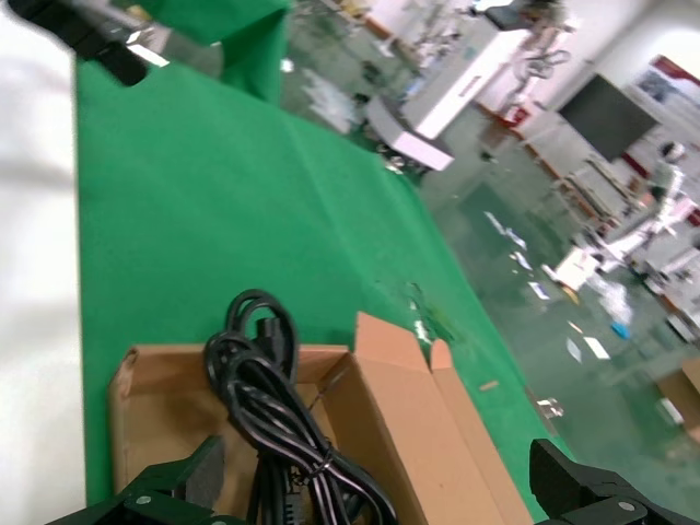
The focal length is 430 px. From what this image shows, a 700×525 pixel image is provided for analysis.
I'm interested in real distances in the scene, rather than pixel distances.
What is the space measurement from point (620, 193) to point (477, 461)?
6093 millimetres

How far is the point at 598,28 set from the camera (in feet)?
18.29

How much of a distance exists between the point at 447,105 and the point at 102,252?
296.8cm

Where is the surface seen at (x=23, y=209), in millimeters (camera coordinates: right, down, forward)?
(-247, -42, 318)

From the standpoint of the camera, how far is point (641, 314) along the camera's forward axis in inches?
181.52

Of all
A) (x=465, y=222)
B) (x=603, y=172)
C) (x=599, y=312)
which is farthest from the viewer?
(x=603, y=172)

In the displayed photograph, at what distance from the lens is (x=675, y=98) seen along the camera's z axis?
5.18 m

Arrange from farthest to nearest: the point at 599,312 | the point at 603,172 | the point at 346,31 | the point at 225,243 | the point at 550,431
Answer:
1. the point at 603,172
2. the point at 346,31
3. the point at 599,312
4. the point at 550,431
5. the point at 225,243

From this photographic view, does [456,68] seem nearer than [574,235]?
Yes

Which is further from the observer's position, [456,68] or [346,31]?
[346,31]

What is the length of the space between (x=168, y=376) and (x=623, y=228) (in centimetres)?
547.3

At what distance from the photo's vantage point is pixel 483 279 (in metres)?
2.88

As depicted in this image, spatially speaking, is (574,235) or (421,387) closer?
(421,387)

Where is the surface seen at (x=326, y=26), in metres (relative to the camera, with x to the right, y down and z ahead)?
(-0.277, -2.562, 4.568)

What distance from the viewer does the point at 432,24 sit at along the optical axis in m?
5.09

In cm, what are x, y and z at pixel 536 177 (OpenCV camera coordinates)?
(258.0, -122.9, 597.9)

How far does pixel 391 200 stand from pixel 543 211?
4843 mm

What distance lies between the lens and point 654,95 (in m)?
5.31

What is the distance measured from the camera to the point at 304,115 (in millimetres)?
2744

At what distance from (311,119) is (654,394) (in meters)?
3.39

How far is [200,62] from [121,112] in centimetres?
190.1

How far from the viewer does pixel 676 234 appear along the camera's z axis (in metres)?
5.09

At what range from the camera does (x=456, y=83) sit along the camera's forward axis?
2852 mm
